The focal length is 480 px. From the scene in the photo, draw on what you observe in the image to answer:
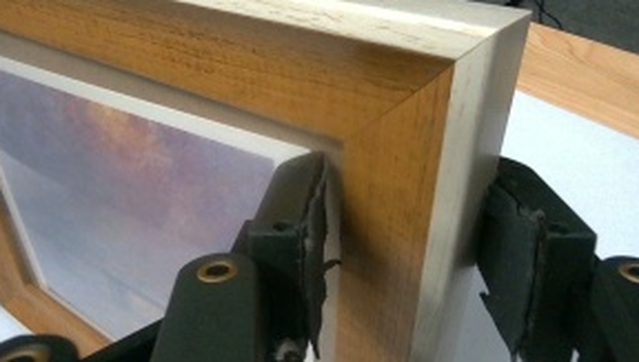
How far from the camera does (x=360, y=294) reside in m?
0.10

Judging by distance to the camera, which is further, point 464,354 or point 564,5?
point 564,5

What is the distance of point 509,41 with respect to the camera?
0.07 m

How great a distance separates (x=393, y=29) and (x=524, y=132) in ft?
0.82

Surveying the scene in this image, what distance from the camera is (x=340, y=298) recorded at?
102 mm

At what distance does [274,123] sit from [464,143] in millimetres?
41

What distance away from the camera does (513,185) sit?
0.280 ft

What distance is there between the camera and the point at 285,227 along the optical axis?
0.07m

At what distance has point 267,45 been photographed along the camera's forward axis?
9.0 cm

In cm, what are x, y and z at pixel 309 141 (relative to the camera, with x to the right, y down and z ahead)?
(-0.2, -0.8, 9.6)

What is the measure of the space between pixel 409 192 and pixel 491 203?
1.7 centimetres

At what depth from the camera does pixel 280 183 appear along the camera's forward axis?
0.280 ft

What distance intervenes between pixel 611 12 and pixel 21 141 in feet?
4.84

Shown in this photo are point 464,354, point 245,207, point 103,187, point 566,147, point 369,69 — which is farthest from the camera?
point 566,147

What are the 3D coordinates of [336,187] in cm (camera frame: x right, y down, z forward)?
(0.3, 0.1, 9.3)

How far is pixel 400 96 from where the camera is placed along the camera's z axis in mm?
77

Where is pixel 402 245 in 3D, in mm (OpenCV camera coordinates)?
(15, 12, 87)

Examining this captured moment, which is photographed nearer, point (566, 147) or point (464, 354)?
point (464, 354)

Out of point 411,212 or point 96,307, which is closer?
point 411,212

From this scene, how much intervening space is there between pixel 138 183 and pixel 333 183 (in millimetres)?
92

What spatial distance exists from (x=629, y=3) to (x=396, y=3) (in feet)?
5.02

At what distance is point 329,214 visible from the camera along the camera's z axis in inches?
3.79

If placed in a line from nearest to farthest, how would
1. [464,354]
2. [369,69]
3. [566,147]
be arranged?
1. [369,69]
2. [464,354]
3. [566,147]
